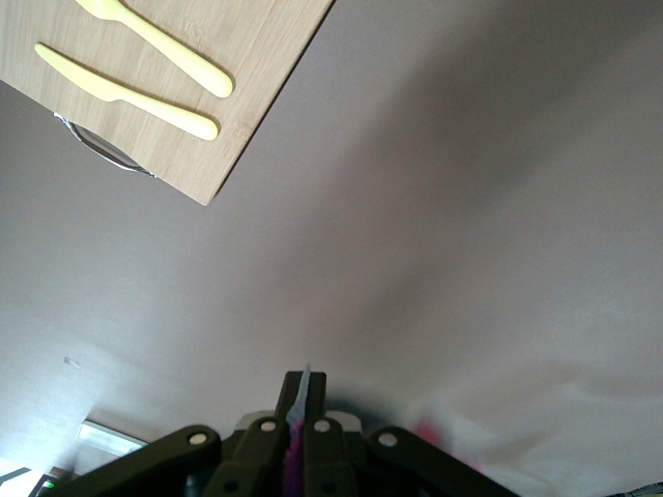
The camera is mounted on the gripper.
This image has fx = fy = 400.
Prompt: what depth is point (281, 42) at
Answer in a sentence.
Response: The camera sees point (281, 42) at a depth of 33.0 cm.

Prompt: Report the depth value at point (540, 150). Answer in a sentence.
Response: Point (540, 150) lies at roughly 36.3 cm from the camera.

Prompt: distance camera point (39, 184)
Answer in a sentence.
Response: The distance from the camera to point (39, 184) is 47.8 cm.

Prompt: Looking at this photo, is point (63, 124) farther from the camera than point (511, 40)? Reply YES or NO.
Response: YES

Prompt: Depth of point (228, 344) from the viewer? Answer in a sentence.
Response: The depth of point (228, 344) is 61.6 cm.

